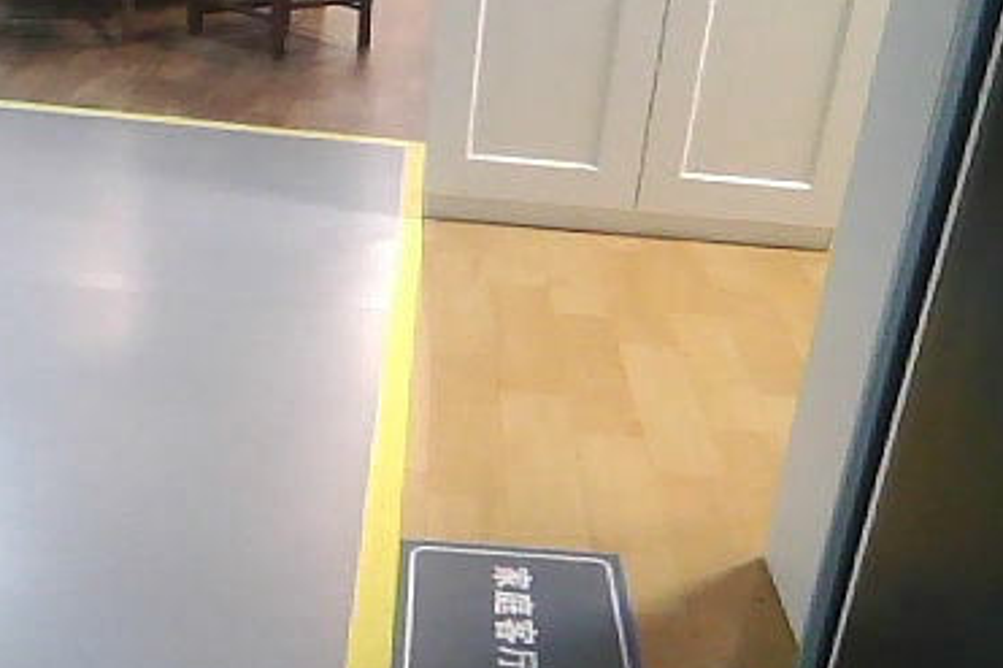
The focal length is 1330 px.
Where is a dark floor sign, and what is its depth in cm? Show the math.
Position in the image: (506, 628)
Endpoints: (395, 652), (638, 665)
Size in the image = sqrt((638 - 395)^2 + (665 - 652)^2) = 243 px
True size ≈ 30.0 cm
Distance from the camera = focal length * true size / size in the image = 1330 * 30.0 / 243 = 164.2 cm
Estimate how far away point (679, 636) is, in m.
1.702
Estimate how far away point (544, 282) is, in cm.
271.9
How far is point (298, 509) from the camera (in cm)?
188.6
